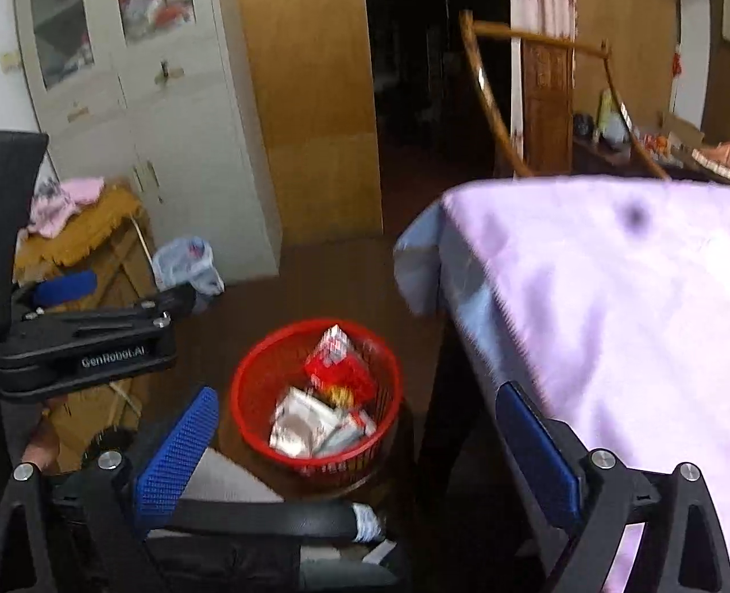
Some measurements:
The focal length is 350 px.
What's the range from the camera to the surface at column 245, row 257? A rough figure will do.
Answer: 143 centimeters.
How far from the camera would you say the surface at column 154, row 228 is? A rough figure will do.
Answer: 124 centimeters.
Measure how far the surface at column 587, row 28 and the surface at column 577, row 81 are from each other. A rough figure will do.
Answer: 34 centimeters.
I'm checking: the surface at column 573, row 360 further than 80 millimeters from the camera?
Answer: Yes.
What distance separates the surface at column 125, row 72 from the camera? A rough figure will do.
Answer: 81 centimeters.
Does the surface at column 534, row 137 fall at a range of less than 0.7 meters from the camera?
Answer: No.
